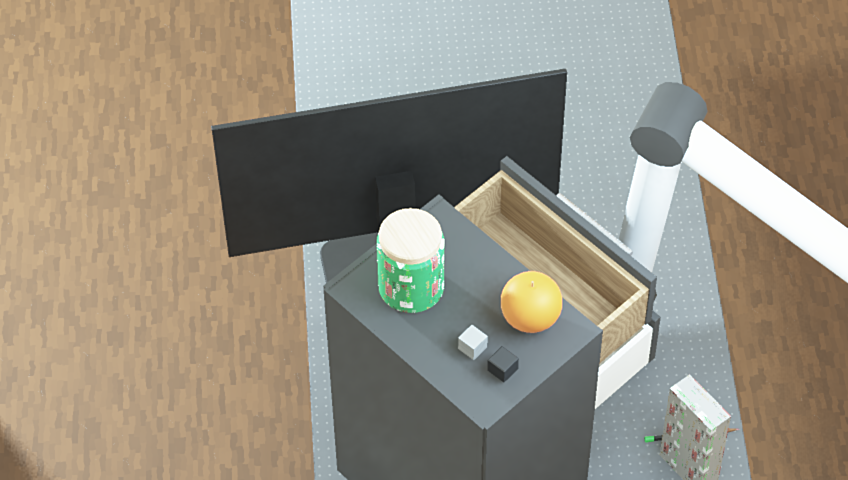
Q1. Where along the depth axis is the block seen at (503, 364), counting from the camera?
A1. It's roughly 295 centimeters from the lens.

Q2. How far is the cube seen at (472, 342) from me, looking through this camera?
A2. Around 298 centimeters.

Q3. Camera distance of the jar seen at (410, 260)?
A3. It's about 293 centimeters away.

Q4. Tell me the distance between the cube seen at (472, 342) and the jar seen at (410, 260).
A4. About 14 centimeters, straight-line.

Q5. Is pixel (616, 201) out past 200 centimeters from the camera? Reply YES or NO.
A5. YES.

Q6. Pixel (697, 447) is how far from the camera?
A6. It's about 334 centimeters away.

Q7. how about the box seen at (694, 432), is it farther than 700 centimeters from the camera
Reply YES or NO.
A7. NO.

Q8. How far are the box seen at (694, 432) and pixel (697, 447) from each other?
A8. That's roughly 3 centimeters.

